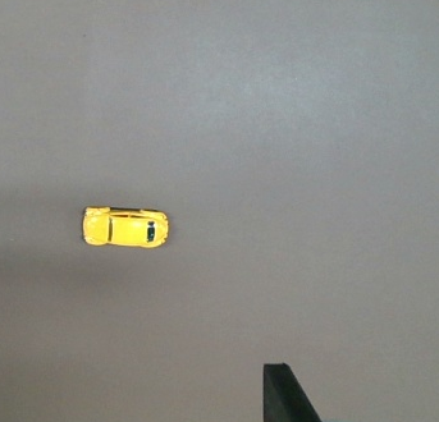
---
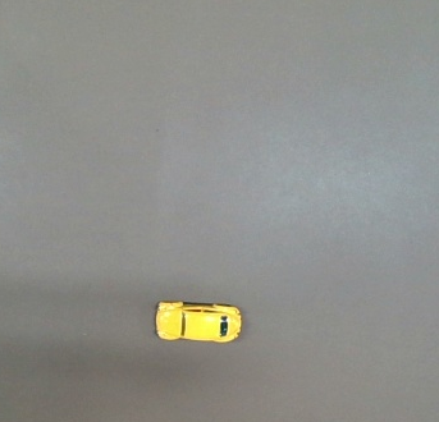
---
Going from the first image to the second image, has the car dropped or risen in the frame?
dropped

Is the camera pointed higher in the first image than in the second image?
no

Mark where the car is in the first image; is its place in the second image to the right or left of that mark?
right

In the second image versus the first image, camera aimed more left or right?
left

